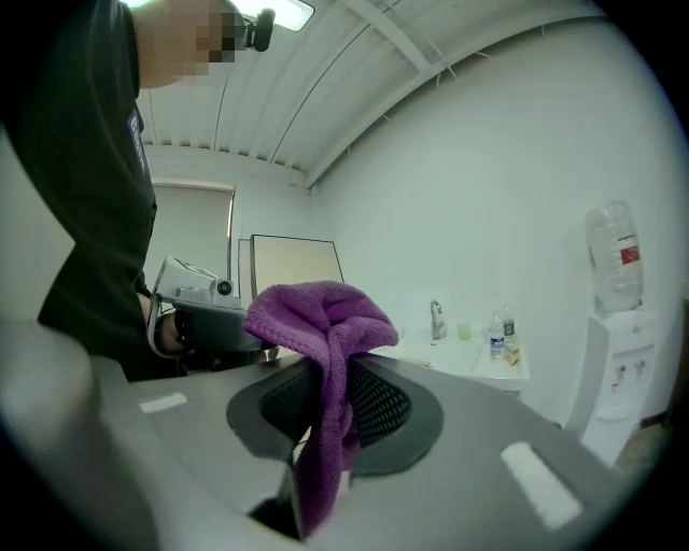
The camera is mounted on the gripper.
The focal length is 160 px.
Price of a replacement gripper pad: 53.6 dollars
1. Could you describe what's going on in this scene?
A gripper in the foreground is holding up a purple towel in a white-walled room. On the left, a person in dark clothing holds a grey device, and their face is blurred out. Along the right wall there is a counter with a tap and some bottles, next to a white water dispenser.
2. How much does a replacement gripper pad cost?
A replacement gripper pad costs 53.6 dollars.
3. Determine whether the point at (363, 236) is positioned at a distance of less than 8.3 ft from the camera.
Yes
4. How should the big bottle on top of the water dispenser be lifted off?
Carefully, with both hands, keeping it steady.
